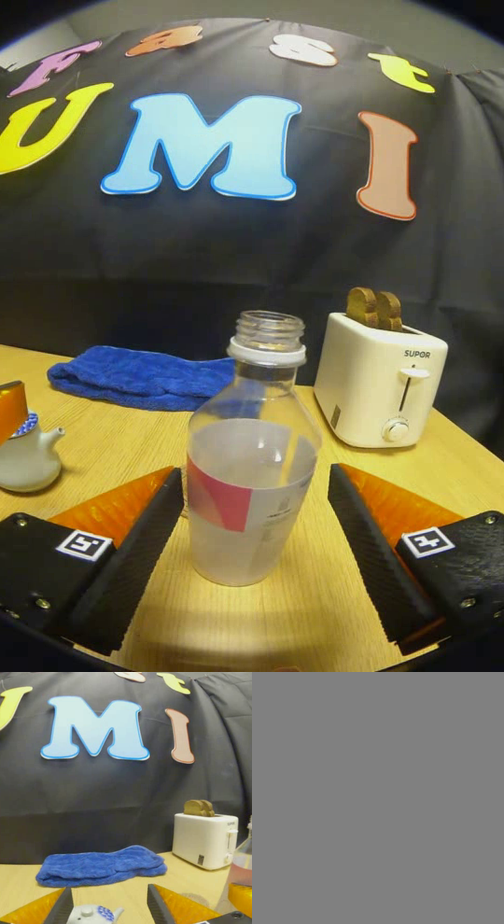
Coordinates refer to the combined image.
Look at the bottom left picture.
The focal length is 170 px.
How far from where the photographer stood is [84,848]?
0.50 m

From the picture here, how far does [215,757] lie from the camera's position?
0.71m

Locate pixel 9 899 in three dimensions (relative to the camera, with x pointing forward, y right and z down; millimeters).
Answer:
(211, -239, 231)

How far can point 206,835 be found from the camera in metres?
0.41

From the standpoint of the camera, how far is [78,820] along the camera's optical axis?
1.626ft

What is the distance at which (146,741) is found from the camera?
0.60 m

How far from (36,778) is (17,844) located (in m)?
0.25

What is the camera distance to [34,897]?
24.4 cm

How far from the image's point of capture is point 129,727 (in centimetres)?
57.7

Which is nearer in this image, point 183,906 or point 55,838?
point 183,906

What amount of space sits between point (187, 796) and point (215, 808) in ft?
0.56

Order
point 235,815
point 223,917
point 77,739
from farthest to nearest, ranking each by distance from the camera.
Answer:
point 235,815, point 77,739, point 223,917

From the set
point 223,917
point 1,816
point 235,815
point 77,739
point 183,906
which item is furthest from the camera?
point 235,815

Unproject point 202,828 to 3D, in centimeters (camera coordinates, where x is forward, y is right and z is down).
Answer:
(42.4, 21.9, 9.1)

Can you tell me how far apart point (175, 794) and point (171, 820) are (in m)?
0.12

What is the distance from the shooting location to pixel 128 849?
0.53 m

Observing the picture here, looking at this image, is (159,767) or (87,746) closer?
(87,746)

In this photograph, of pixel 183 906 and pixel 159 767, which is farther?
pixel 159 767

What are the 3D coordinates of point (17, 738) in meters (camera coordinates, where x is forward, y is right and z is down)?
(0.430, -0.348, -0.243)

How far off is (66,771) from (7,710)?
14.93 inches

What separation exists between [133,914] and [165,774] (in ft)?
1.76

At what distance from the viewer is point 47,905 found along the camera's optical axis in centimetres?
8.7

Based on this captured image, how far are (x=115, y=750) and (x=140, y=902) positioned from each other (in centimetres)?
51.2
